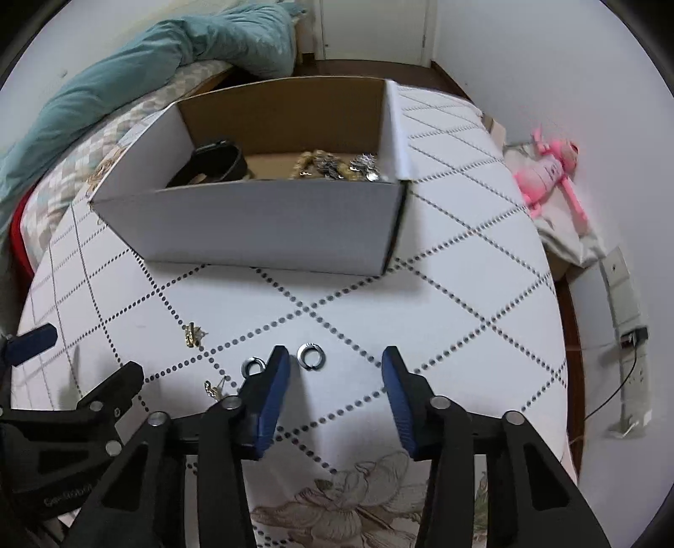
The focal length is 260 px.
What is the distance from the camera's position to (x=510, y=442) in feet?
0.17

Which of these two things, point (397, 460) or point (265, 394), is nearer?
point (265, 394)

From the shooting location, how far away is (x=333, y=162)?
17.7 cm

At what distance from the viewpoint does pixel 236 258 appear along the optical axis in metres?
0.14

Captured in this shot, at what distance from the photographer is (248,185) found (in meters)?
0.09

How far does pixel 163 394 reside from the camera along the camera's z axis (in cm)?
11.7

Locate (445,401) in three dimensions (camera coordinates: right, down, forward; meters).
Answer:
(0.036, 0.038, 0.074)

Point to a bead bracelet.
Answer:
(308, 167)

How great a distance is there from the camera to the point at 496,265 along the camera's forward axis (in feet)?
0.48

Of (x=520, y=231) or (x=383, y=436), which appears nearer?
(x=383, y=436)

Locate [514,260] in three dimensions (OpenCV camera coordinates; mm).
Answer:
(123, -18, 148)

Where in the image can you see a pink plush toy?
(547, 173)

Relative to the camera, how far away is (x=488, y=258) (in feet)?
0.49

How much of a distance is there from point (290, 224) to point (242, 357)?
0.240 feet

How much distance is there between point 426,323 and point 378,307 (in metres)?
0.03

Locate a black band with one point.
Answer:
(215,162)

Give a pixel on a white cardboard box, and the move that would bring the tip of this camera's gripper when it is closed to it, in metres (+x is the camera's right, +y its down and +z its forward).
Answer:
(270, 228), offset (-0.031, -0.063, -0.015)

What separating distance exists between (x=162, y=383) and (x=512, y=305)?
8.56 inches

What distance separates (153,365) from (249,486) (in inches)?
3.54

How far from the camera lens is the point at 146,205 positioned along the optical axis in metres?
0.10
